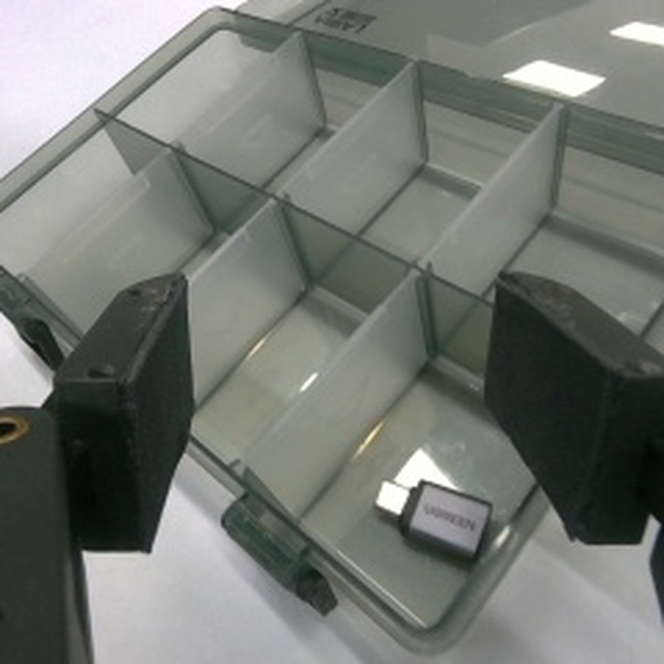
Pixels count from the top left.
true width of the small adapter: 1.4 cm
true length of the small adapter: 2.6 cm
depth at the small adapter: 14.3 cm
